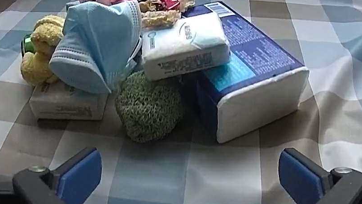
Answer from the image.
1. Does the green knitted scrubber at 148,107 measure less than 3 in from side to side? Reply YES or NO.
YES
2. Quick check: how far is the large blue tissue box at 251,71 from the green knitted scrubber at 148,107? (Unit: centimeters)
Roughly 9.4 cm.
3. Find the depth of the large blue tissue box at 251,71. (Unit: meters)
0.291 m.
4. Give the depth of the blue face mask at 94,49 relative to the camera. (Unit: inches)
About 11.1 in from the camera.
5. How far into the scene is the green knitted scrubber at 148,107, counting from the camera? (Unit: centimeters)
The depth is 28.0 cm.
